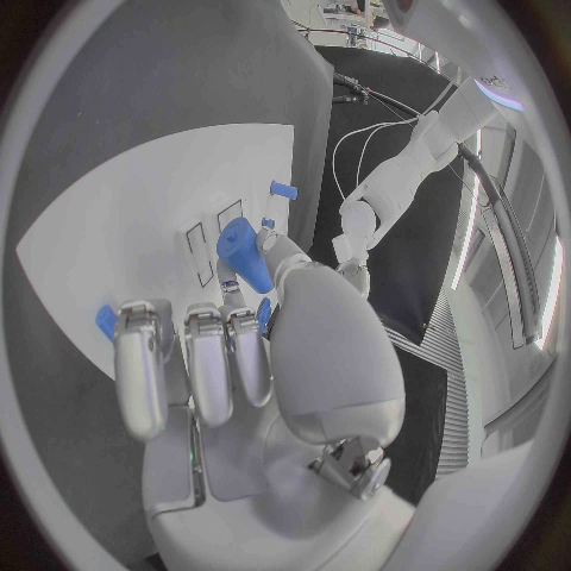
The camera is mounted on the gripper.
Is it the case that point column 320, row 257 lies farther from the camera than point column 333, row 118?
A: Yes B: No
A
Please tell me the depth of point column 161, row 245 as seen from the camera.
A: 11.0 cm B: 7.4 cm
A
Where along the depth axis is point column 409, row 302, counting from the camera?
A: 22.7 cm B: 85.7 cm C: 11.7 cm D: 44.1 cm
B
